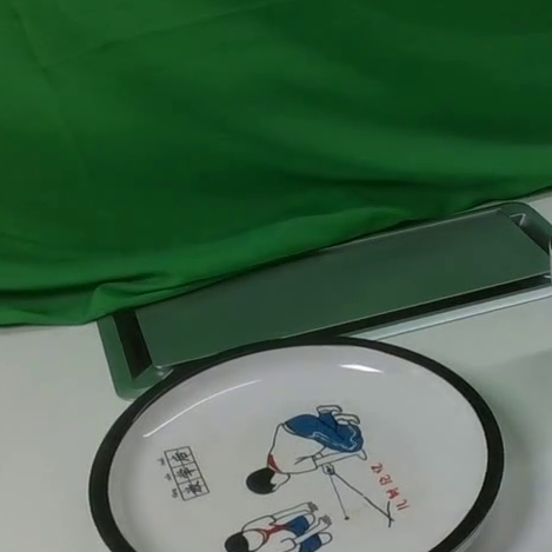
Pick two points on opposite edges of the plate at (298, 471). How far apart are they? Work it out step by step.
Real span ≈ 18.6 cm
Opposite edges: (89, 490), (502, 472)
Span in the image = √((502 − 89)² + (490 − 472)²) = 413 px
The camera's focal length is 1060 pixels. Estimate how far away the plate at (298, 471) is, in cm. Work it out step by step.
Depth = focal length × real span ÷ span in the image = 1060 × 18.6 ÷ 413 = 47.7 cm
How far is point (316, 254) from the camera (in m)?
0.688
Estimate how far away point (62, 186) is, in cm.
62.9
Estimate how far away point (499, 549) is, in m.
0.470
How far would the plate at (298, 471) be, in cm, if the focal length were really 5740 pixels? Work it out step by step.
Depth = focal length × real span ÷ span in the image = 5740 × 18.6 ÷ 413 = 258.5 cm
